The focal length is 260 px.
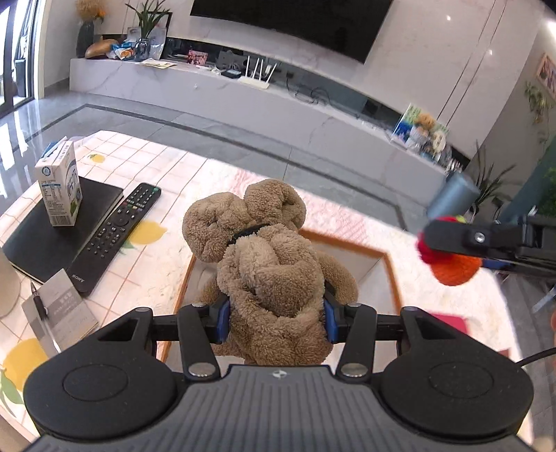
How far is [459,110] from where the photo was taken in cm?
139.8

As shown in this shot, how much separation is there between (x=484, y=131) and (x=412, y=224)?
1.08 meters

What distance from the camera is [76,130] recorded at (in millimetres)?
1113

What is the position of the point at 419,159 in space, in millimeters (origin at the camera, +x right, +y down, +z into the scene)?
(939, -485, 1491)

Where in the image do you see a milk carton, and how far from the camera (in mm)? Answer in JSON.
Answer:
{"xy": [59, 184], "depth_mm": 234}

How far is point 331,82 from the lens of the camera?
1521 mm

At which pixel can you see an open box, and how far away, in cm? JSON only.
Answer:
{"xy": [389, 275], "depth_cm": 26.3}

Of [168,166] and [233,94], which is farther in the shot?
[233,94]

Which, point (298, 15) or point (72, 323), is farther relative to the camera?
point (298, 15)

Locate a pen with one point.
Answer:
(40, 303)

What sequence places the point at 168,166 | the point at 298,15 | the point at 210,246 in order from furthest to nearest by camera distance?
the point at 298,15 > the point at 168,166 > the point at 210,246

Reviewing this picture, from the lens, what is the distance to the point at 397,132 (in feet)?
5.28

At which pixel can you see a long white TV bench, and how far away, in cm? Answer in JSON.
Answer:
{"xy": [243, 101], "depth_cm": 145.1}

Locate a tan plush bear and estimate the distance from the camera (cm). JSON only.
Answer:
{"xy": [268, 264], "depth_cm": 11.8}

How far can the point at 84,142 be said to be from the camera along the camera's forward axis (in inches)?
17.46

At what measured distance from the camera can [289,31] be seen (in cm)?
122.5

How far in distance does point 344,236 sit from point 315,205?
88mm

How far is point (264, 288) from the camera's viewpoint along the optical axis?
0.11 meters

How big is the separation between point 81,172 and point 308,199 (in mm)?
451

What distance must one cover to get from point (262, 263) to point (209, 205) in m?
0.06

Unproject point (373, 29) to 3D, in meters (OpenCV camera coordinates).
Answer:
(0.575, -1.220, 1.118)

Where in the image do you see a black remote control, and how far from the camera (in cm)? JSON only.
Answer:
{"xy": [115, 236], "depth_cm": 29.9}

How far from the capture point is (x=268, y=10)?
45.03 inches
